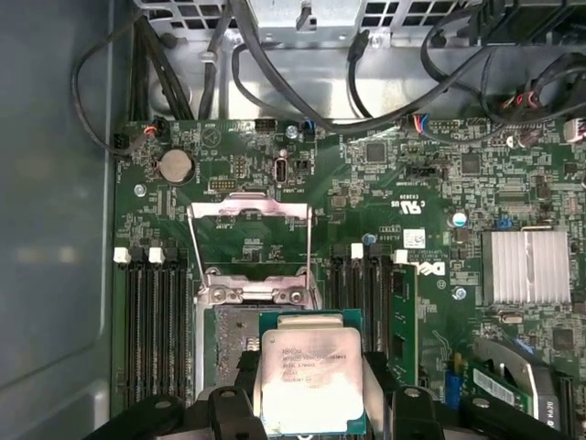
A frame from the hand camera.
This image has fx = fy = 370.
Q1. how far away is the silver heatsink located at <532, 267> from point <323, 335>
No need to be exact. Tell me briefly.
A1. Roughly 5 inches in a straight line.

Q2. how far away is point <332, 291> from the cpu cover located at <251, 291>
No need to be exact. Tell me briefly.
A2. Roughly 2 inches in a straight line.

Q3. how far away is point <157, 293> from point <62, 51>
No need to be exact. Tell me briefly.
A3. Roughly 5 inches in a straight line.

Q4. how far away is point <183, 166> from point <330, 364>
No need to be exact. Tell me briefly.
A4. Roughly 6 inches in a straight line.

